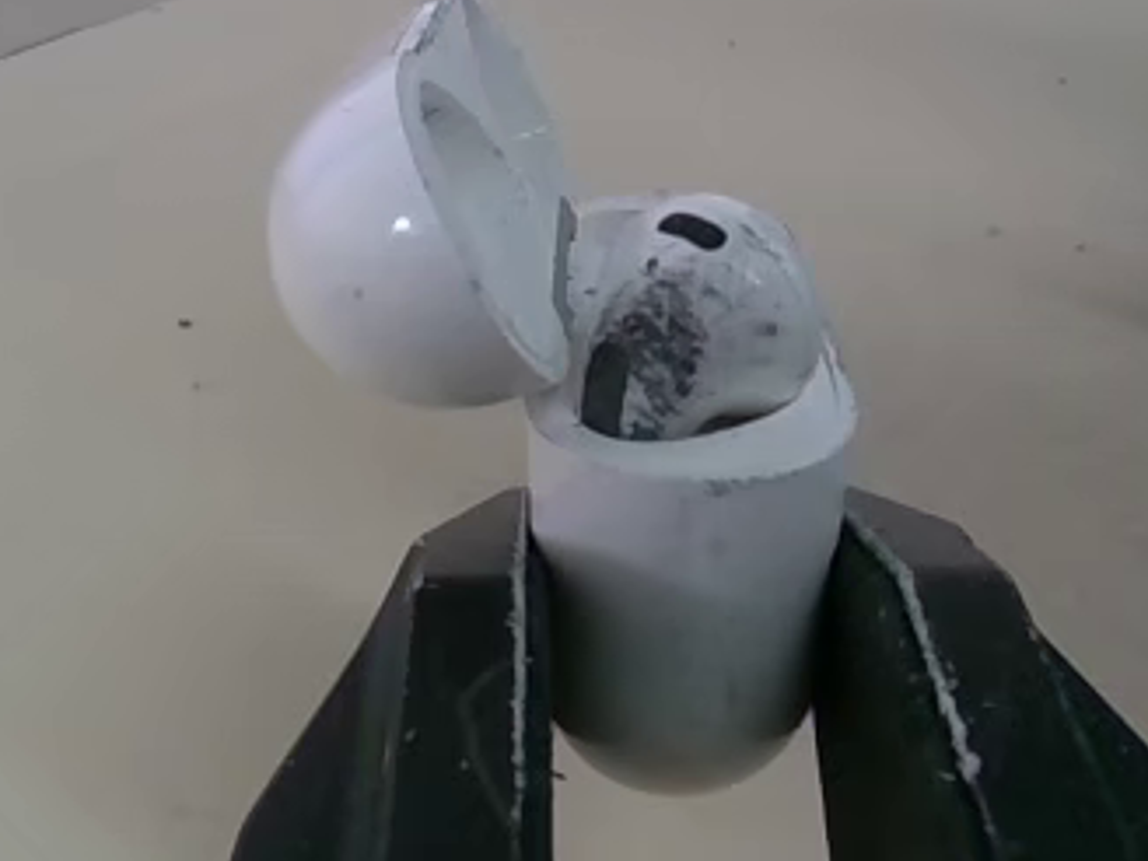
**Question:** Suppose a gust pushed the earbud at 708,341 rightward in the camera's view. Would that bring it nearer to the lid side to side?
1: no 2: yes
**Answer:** 1

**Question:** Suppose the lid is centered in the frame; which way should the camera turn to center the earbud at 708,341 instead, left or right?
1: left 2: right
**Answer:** 2

